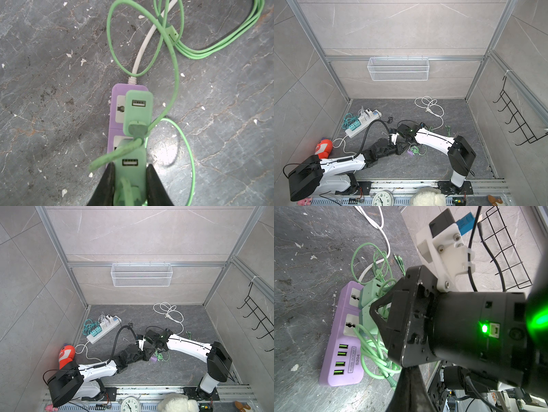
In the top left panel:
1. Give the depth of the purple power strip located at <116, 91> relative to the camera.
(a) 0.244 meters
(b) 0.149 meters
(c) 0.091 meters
b
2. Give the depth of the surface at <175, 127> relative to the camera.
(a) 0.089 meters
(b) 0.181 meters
b
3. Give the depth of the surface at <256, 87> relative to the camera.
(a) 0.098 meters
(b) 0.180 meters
b
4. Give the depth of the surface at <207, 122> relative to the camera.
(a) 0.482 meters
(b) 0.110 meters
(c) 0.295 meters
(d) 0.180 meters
d
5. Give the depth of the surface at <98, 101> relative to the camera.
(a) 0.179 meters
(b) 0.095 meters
a
